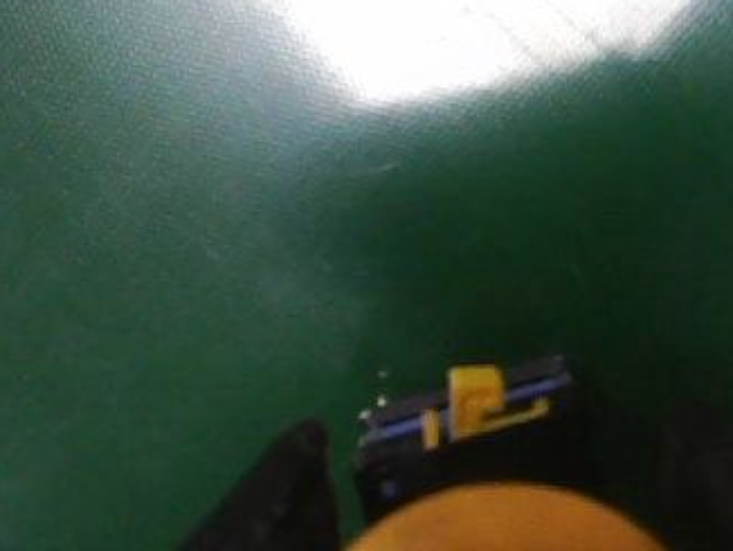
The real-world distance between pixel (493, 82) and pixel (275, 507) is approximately 8.3 centimeters.
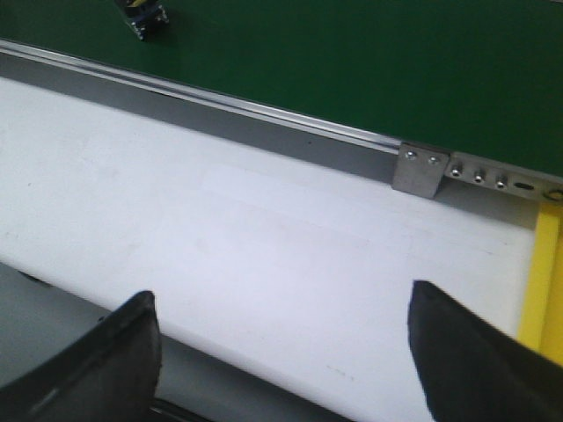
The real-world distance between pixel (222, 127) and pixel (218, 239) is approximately 11.4 centimeters.
